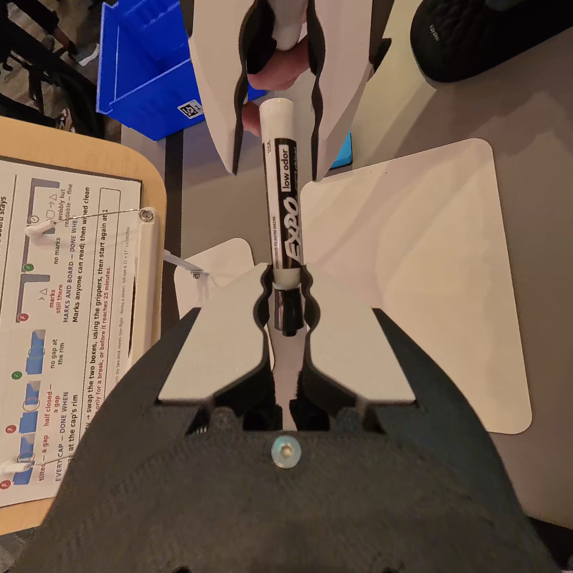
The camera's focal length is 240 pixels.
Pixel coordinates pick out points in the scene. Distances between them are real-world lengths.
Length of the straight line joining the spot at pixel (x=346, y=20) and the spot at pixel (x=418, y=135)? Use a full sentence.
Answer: The spot at pixel (x=346, y=20) and the spot at pixel (x=418, y=135) sit about 245 mm from each other.
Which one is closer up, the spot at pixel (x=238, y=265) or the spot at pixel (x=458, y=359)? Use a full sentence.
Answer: When the spot at pixel (x=238, y=265) and the spot at pixel (x=458, y=359) are compared by distance to the camera, the closer is the spot at pixel (x=458, y=359).
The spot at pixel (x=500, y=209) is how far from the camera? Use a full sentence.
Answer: The spot at pixel (x=500, y=209) lies at roughly 260 mm from the camera.
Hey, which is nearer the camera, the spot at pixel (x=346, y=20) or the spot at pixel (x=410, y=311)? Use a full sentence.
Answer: Of the spot at pixel (x=346, y=20) and the spot at pixel (x=410, y=311), the camera is closer to the spot at pixel (x=346, y=20).
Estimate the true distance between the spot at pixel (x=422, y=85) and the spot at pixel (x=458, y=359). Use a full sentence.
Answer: The spot at pixel (x=458, y=359) lies at a distance from the spot at pixel (x=422, y=85) of about 337 mm.
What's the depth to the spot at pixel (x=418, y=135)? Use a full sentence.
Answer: The camera's distance to the spot at pixel (x=418, y=135) comes out to 299 mm.
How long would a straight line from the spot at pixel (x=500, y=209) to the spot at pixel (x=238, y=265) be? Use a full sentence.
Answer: The spot at pixel (x=500, y=209) and the spot at pixel (x=238, y=265) sit about 341 mm from each other.
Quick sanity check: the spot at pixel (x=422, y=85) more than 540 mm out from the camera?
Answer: No
